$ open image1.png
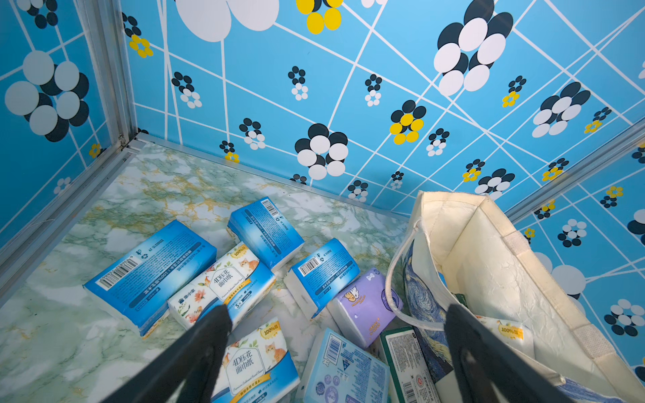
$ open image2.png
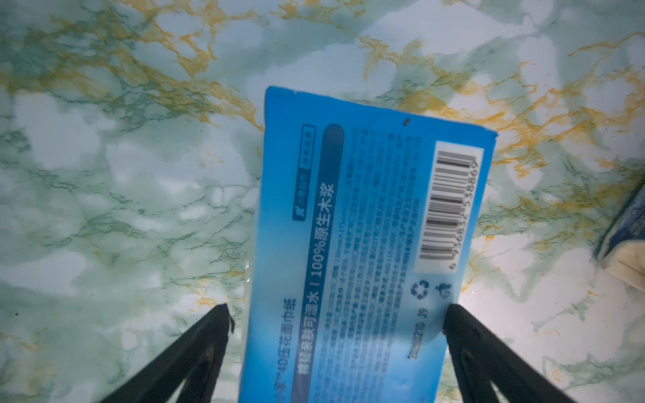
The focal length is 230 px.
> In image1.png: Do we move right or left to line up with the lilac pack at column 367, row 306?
right
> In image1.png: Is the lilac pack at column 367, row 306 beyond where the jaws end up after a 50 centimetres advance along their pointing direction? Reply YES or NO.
NO
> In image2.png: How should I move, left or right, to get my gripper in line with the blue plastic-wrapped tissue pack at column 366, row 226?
right
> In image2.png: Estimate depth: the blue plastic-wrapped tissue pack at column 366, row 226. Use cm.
about 8.0 centimetres
